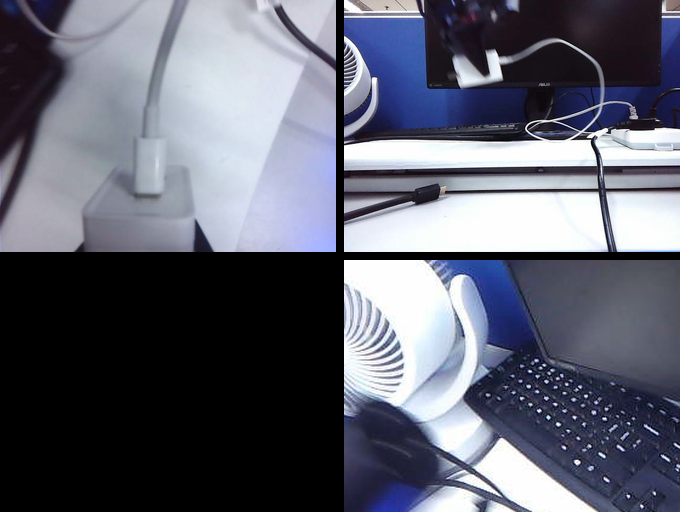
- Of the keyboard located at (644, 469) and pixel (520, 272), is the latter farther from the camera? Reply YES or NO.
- NO.
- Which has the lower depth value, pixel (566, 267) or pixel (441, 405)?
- Pixel (566, 267).
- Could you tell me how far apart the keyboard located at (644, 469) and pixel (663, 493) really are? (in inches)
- ~1.5 in.
